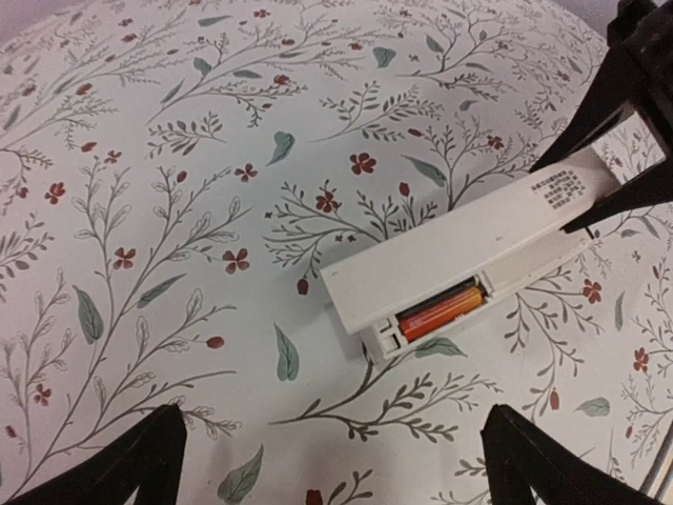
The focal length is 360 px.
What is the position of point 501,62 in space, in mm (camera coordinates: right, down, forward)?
(160, -176, 286)

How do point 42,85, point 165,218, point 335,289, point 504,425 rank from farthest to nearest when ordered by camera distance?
point 42,85, point 165,218, point 335,289, point 504,425

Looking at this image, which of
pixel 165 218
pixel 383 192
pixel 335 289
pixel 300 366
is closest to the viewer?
pixel 335 289

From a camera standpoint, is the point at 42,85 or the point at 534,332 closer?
the point at 534,332

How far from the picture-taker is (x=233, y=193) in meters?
0.19

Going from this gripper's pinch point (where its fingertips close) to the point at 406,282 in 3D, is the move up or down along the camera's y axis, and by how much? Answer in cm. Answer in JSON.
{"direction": "up", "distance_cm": 3.9}

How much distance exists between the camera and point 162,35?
0.26 metres

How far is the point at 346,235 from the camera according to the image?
187 mm

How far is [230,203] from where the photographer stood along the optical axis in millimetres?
188

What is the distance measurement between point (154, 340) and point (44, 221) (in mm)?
111

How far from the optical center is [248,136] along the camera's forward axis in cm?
21.1

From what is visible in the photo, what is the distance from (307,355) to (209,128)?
0.494 feet

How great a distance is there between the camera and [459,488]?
0.14m

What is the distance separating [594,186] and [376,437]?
153mm

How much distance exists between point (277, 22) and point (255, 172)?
0.572ft

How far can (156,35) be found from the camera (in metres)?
0.26

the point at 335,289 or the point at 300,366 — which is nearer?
the point at 335,289

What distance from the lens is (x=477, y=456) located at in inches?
5.59

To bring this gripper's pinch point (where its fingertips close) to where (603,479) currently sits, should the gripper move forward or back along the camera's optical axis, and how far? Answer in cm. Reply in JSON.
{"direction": "back", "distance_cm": 4.4}

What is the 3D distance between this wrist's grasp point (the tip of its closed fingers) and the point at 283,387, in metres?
0.06

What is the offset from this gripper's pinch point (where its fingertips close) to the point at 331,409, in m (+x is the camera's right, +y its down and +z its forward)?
(-0.001, 0.019, 0.055)

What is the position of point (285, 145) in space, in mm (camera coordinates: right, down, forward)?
(-29, -61, 210)

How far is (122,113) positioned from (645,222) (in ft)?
1.37

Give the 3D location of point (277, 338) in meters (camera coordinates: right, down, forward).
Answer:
(-0.026, 0.042, 0.160)

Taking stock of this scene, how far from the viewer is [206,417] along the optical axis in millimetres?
140

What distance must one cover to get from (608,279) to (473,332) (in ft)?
0.39

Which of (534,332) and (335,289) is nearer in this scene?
(335,289)
